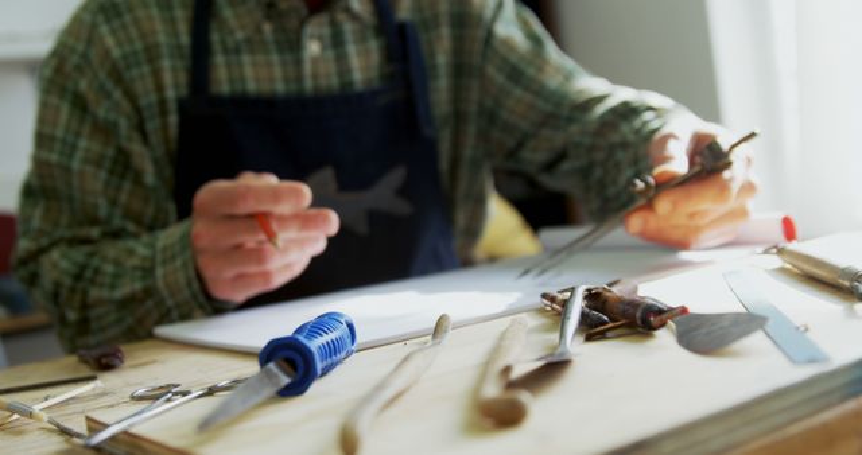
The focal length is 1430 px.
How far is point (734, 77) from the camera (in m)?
1.312
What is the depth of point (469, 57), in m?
1.345
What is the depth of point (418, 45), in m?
1.316
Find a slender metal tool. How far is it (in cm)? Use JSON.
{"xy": [644, 195], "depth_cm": 100.1}
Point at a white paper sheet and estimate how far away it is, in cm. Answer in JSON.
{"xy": [426, 302], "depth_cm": 96.6}
